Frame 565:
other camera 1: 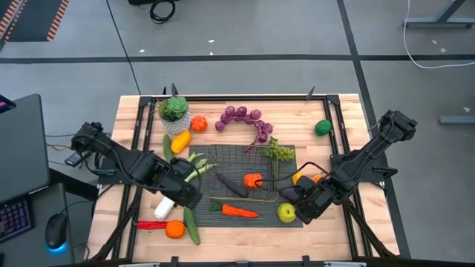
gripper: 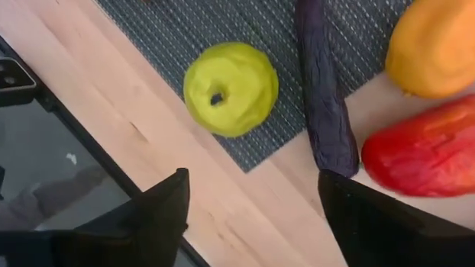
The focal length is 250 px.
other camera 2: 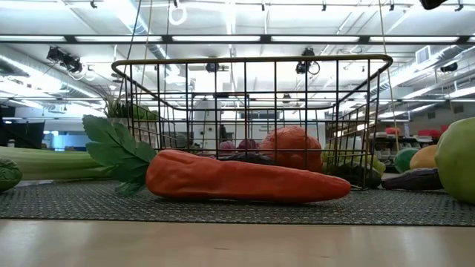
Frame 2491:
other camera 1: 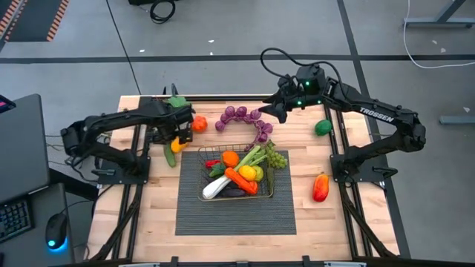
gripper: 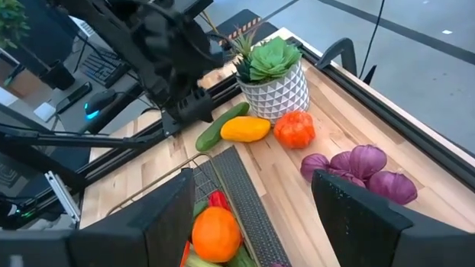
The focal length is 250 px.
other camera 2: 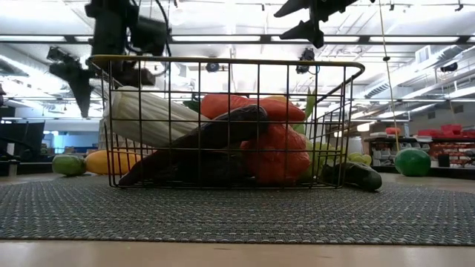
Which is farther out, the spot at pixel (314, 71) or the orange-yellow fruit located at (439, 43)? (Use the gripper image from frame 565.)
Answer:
The spot at pixel (314, 71) is the farther one.
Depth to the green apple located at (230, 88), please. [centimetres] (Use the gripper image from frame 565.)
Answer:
Roughly 16.6 cm from the viewpoint.
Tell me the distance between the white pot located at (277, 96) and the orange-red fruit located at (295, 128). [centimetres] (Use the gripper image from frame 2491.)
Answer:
Approximately 7.0 cm.
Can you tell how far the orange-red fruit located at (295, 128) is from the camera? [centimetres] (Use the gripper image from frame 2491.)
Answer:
I'd say 46.0 cm.
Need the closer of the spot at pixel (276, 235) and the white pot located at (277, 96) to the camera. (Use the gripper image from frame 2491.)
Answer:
The spot at pixel (276, 235) is in front.
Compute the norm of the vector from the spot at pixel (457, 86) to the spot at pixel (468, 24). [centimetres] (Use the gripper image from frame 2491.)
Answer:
That's roughly 54.5 cm.
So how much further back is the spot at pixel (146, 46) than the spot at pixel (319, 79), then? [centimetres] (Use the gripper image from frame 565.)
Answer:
About 5.6 cm.
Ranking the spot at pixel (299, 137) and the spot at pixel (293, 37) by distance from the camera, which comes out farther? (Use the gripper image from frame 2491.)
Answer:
The farther one is the spot at pixel (293, 37).
